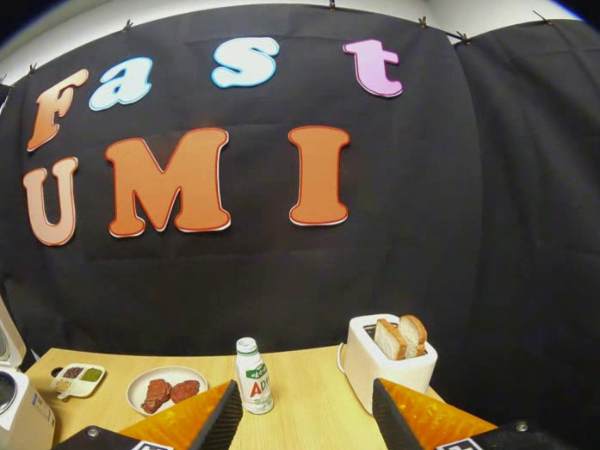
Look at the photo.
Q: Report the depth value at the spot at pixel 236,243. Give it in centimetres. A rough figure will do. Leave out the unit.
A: 73
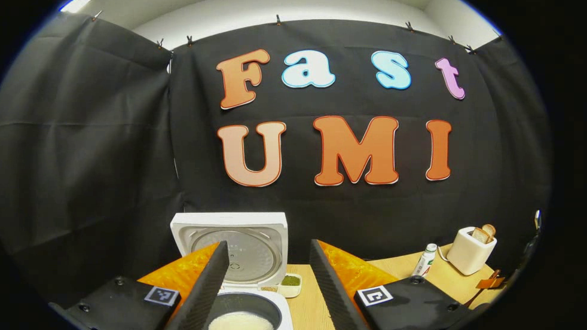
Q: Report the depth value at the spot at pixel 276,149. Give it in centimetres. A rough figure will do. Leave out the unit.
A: 79
